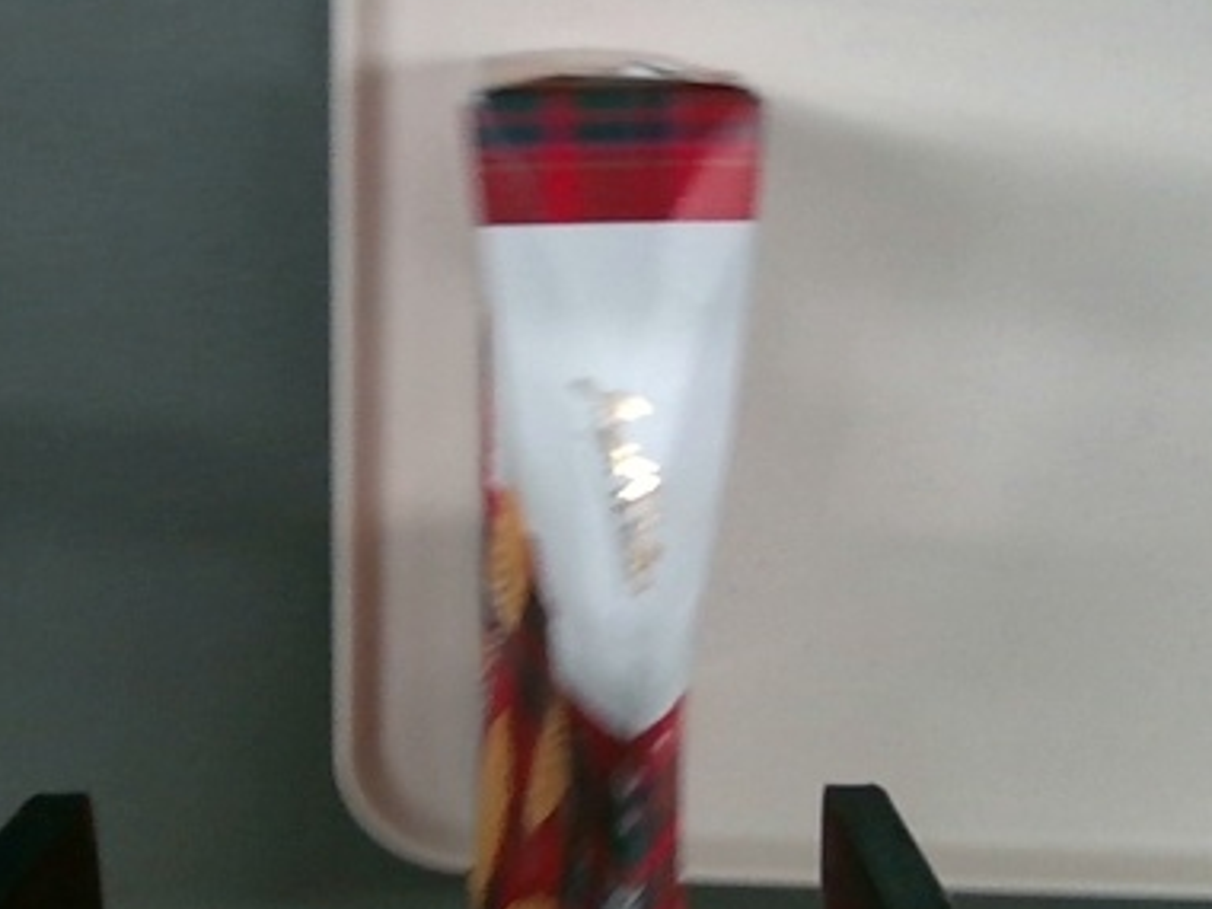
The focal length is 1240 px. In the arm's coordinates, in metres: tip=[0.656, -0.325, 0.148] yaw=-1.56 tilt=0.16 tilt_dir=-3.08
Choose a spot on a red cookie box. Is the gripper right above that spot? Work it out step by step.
Red cookie box: at (607, 578)
Going straight down, the gripper lands at: (481, 448)
Error right in the image ~ 0.022 m
Error up in the image ~ 0.022 m (measured parallel to the ground, though from here the point appears below the landing spot)
Image right, in the arm's axes = (cos(yaw), sin(yaw)) = (cos(-1.56), sin(-1.56)) = (0.011, -1.000)
Image up, in the arm's axes = (-sin(yaw), cos(yaw)) = (1.000, 0.011)
Move = error right * image right + error up * image up = 0.022 * (0.011, -1.000) + 0.022 * (1.000, 0.011) = (0.022, -0.022) m
New position = tip + move = (0.656, -0.325) + (0.022, -0.022) = (0.678, -0.347) m
Length of the move = sqrt(0.022**2 + (-0.022)**2) = 0.031 m
Lined up (within 0.02 m)? 0.031 >= 0.02, so no
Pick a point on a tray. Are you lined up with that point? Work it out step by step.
Tray: at (1108, 263)
Going straight down, the gripper lands at: (481, 448)
Error right in the image ~ 0.143 m
Error up in the image ~ 0.041 m
Image right, in the arm's axes = (cos(yaw), sin(yaw)) = (cos(-1.56), sin(-1.56)) = (0.011, -1.000)
Image up, in the arm's axes = (-sin(yaw), cos(yaw)) = (1.000, 0.011)
Move = error right * image right + error up * image up = 0.143 * (0.011, -1.000) + 0.041 * (1.000, 0.011) = (0.043, -0.143) m
New position = tip + move = (0.656, -0.325) + (0.043, -0.143) = (0.699, -0.468) m
Length of the move = sqrt(0.043**2 + (-0.143)**2) = 0.149 m
Lined up (within 0.02 m)? 0.149 >= 0.02, so no
